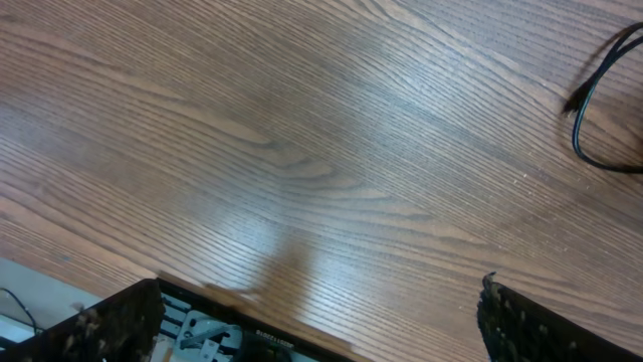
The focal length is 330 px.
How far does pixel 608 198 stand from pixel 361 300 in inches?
10.92

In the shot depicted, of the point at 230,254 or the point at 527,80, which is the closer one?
the point at 527,80

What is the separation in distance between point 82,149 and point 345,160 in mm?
272

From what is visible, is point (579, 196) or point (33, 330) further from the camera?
point (33, 330)

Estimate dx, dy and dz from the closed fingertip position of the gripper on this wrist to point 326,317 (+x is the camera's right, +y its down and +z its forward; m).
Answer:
(0.005, 0.125, 0.286)

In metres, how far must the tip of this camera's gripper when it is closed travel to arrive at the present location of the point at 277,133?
0.25

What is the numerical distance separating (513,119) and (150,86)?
35.4 centimetres

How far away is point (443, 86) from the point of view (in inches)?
12.07

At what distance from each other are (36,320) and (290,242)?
338mm

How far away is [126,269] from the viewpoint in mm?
374

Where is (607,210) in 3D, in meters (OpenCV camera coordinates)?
(0.293, 0.030, 0.333)

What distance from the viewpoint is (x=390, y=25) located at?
0.29 metres

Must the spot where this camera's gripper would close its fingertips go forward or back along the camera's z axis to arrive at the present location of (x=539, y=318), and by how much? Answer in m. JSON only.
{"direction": "back", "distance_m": 0.025}

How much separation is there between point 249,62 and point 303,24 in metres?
0.06

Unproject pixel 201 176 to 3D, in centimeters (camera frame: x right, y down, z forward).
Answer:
(-12.6, -0.5, 33.9)

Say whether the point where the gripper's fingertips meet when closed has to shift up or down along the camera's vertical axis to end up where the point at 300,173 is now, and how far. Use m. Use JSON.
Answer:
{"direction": "up", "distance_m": 0.042}

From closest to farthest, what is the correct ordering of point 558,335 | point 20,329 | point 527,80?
point 558,335
point 527,80
point 20,329

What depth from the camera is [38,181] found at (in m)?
0.35

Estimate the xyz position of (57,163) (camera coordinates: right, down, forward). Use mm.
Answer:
(-280, -19, 342)

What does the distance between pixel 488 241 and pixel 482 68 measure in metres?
0.18

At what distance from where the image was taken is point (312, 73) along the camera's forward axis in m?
0.31

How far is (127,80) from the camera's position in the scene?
1.036 feet

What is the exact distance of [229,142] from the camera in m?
0.33

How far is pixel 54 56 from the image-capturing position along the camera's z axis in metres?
0.31

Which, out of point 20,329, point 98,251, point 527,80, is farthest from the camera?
point 20,329

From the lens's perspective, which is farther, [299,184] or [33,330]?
[33,330]

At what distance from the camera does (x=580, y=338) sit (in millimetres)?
63
